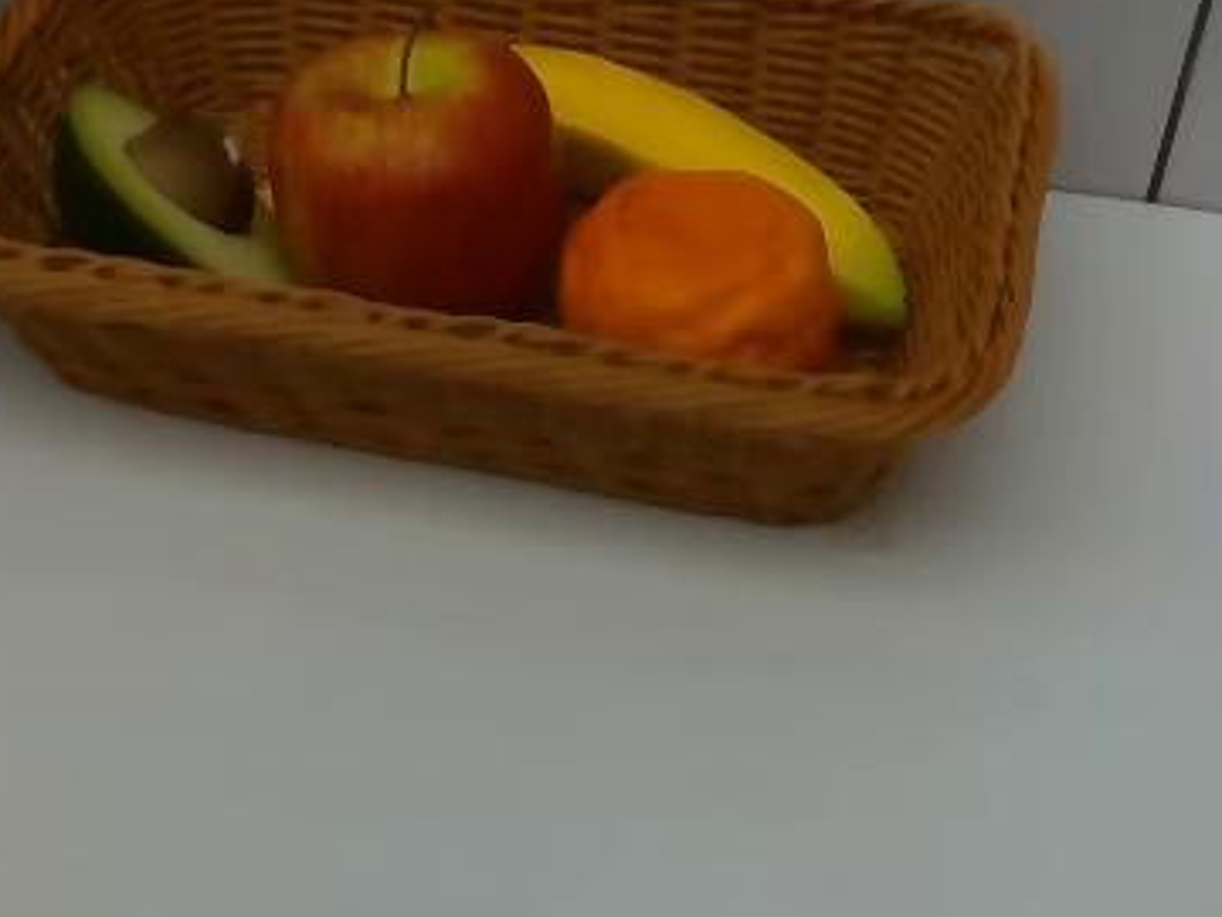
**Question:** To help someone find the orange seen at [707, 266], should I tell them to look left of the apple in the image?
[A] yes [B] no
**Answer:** B

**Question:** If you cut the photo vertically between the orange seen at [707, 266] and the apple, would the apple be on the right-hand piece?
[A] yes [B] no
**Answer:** B

